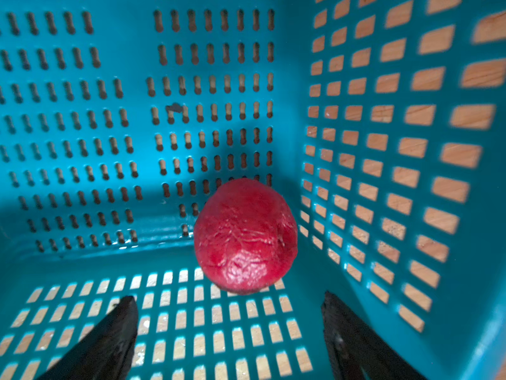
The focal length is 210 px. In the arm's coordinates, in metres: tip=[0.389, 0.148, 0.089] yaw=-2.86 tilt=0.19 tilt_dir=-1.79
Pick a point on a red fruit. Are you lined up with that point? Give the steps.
Red fruit: pixel (244, 235)
Going straight down, the gripper lands at: (225, 279)
Error right in the picture ~ 0.009 m
Error up in the picture ~ 0.023 m
Picture right, in the arm's axes = (cos(yaw), sin(yaw)) = (cos(-2.86), sin(-2.86)) = (-0.961, -0.278)
Picture up, in the arm's axes = (-sin(yaw), cos(yaw)) = (0.278, -0.961)
Move = error right * picture right + error up * picture up = 0.009 * (-0.961, -0.278) + 0.023 * (0.278, -0.961) = (-0.002, -0.025) m
Goal = tip + move = (0.389, 0.148) + (-0.002, -0.025) = (0.387, 0.123) m
Distance to move = sqrt((-0.002)**2 + (-0.025)**2) = 0.025 m
Lined up (within 0.02 m)? 0.025 >= 0.02, so no
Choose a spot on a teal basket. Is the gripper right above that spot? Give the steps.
Teal basket: pixel (49, 115)
Going straight down, the gripper lands at: (225, 279)
Error right in the picture ~ -0.099 m
Error up in the picture ~ 0.075 m
Picture right, in the arm's axes = (cos(yaw), sin(yaw)) = (cos(-2.86), sin(-2.86)) = (-0.961, -0.278)
Picture up, in the arm's axes = (-sin(yaw), cos(yaw)) = (0.278, -0.961)
Move = error right * picture right + error up * picture up = -0.099 * (-0.961, -0.278) + 0.075 * (0.278, -0.961) = (0.116, -0.045) m
Goal = tip + move = (0.389, 0.148) + (0.116, -0.045) = (0.505, 0.103) m
Distance to move = sqrt(0.116**2 + (-0.045)**2) = 0.124 m
Lined up (within 0.02 m)? 0.124 >= 0.02, so no
